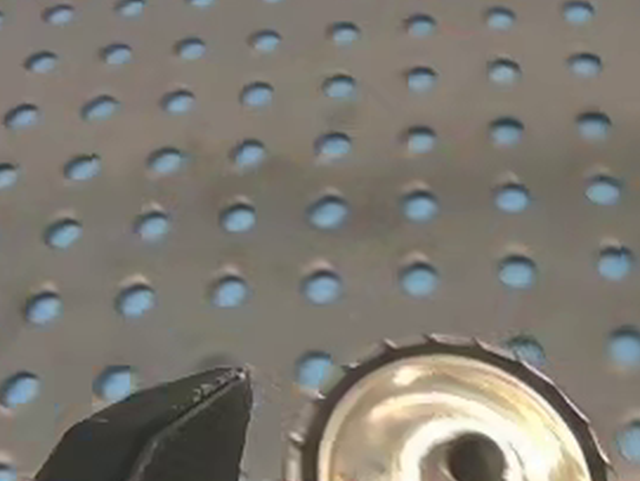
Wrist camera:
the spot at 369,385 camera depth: 5.3 inches
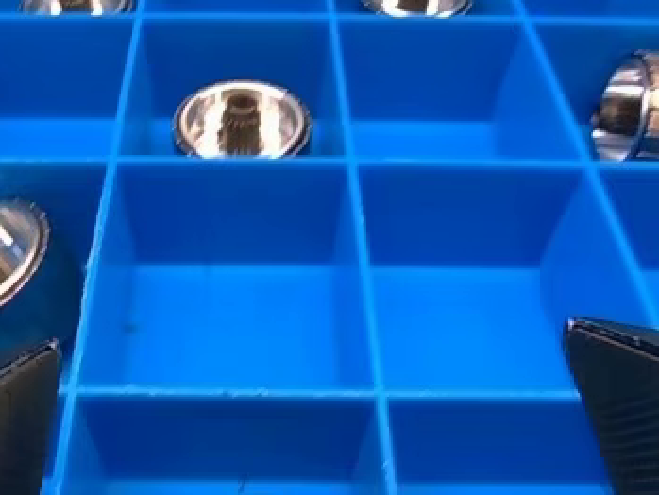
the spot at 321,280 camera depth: 7.7 inches
